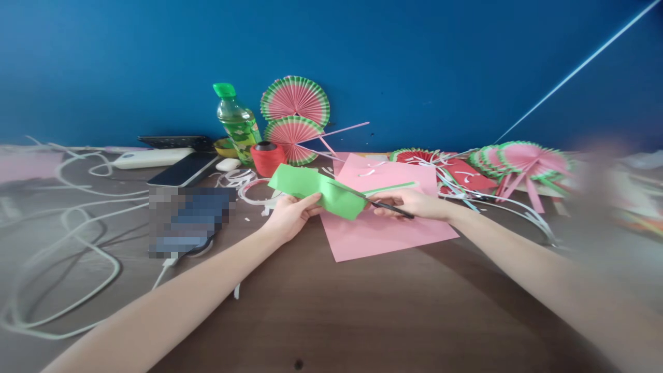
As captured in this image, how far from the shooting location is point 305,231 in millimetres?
277

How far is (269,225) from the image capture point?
8.98 inches

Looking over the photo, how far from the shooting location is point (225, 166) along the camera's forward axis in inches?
15.24

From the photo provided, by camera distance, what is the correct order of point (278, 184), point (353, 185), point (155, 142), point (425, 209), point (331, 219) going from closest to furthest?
point (425, 209) → point (278, 184) → point (331, 219) → point (353, 185) → point (155, 142)

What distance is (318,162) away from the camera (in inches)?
17.21

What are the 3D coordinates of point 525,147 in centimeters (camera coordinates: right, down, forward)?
(47.2, -12.8, 39.0)

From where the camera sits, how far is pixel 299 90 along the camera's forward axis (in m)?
0.324

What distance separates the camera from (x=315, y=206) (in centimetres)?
27.4

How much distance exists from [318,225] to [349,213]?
0.215 ft

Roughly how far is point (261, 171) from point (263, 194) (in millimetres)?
72

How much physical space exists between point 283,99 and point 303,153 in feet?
0.486

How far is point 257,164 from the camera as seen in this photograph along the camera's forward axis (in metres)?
0.350

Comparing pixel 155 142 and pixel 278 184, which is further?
pixel 155 142

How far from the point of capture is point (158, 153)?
0.393m

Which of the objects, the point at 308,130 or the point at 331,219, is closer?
the point at 331,219

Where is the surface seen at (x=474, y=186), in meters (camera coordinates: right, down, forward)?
(0.320, -0.005, 0.356)

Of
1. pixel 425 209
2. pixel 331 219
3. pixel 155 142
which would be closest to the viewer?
pixel 425 209

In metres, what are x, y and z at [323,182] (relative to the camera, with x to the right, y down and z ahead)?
(-0.003, -0.013, 0.263)

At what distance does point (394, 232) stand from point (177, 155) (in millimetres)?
515

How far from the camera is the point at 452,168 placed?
1.309ft

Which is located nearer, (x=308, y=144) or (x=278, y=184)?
(x=278, y=184)

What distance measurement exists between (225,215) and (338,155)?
1.020ft

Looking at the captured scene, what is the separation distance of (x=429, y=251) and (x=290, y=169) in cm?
27.2
